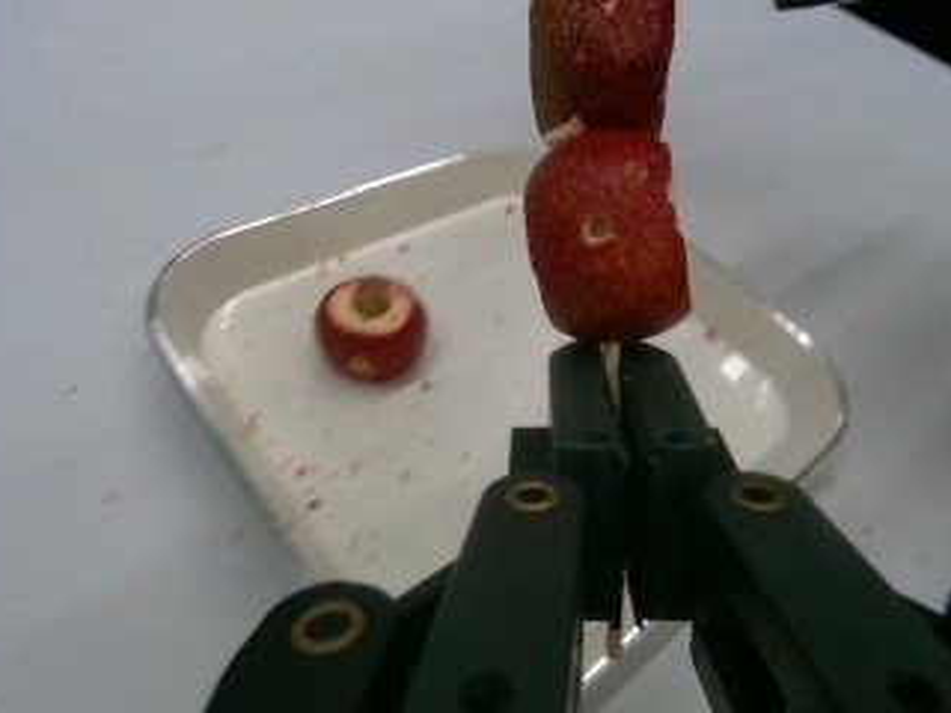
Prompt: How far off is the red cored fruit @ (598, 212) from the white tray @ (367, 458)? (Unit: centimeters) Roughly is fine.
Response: Straight line: 10 cm.

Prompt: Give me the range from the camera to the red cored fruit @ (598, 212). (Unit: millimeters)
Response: Depth: 85 mm.

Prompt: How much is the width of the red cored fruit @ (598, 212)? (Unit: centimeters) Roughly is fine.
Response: The red cored fruit @ (598, 212): about 2 cm.

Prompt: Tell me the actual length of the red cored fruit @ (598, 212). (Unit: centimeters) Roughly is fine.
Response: It measures roughly 3 cm.

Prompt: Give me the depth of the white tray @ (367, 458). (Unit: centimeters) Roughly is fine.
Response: I'd estimate 16 cm.

